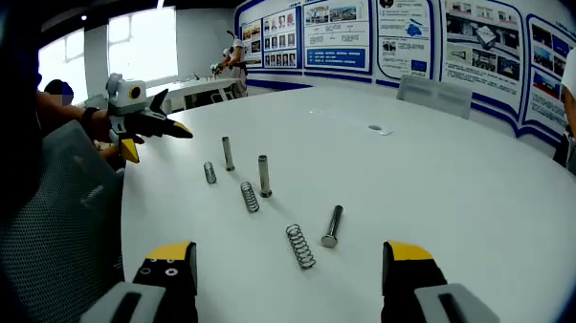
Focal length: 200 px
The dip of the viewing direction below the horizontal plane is 29 degrees.
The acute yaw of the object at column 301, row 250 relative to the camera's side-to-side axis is 75 degrees.
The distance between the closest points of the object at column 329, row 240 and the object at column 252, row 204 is 3.5 inches.
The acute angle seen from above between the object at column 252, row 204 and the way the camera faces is 23 degrees.
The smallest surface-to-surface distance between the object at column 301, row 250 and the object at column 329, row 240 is 0.6 inches.
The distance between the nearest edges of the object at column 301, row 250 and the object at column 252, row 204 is 2.0 inches.
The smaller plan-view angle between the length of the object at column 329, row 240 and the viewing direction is 25 degrees.
